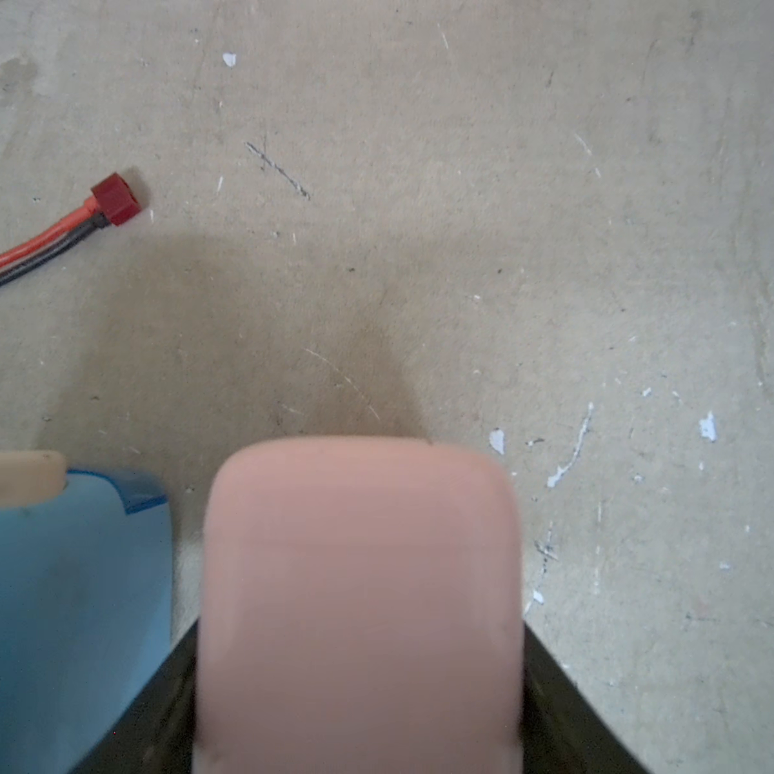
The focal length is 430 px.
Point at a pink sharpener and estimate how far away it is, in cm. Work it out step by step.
Location: (362, 569)
Edge pixels: (201, 605), (521, 605)
Span in pixels = 521 - 201 = 320 px
Real span ≈ 4.9 cm
Distance = focal length * real span / span in pixels = 430 * 4.9 / 320 = 6.6 cm
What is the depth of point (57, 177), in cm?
15.8
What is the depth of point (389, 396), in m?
0.148
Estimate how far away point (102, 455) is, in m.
0.145
